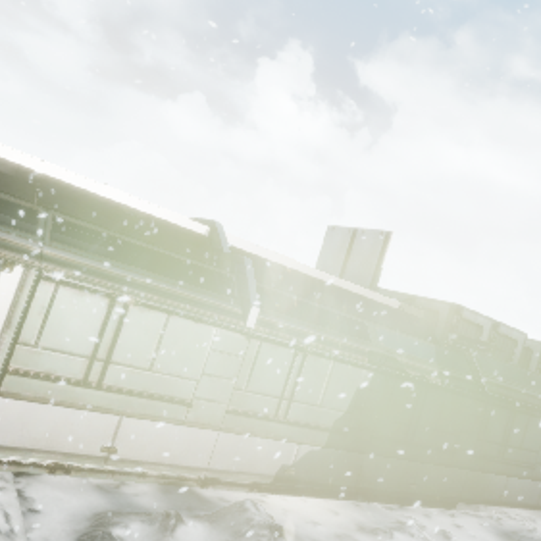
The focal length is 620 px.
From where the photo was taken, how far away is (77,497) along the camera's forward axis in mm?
9397

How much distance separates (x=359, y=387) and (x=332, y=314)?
655 centimetres

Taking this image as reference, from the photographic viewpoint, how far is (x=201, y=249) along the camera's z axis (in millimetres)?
13375

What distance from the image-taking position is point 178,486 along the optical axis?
10.9 metres

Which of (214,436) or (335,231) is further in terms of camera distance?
(335,231)

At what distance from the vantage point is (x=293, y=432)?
12.0 meters

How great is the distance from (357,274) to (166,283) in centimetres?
1091

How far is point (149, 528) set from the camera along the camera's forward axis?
27.9 ft

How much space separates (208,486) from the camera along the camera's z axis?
443 inches

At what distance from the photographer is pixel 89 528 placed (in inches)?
338

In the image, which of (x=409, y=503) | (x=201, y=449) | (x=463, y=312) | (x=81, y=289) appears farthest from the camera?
(x=463, y=312)

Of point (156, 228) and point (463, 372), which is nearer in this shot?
point (156, 228)

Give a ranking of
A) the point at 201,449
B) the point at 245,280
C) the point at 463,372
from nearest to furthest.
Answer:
the point at 201,449
the point at 245,280
the point at 463,372

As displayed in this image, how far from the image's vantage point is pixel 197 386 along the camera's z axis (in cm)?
1094

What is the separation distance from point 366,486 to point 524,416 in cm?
553

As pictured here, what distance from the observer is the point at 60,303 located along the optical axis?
9.71 metres

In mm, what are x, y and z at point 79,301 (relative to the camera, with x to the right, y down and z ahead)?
(-2768, 495, 9840)

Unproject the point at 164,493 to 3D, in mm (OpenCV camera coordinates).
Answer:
(-1665, 3710, 10474)

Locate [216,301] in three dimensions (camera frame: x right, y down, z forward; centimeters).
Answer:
(-91, 60, 1159)

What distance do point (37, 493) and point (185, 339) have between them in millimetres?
3082

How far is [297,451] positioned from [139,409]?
11.1 feet

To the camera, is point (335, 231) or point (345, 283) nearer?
point (345, 283)

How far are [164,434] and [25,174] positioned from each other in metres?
5.26
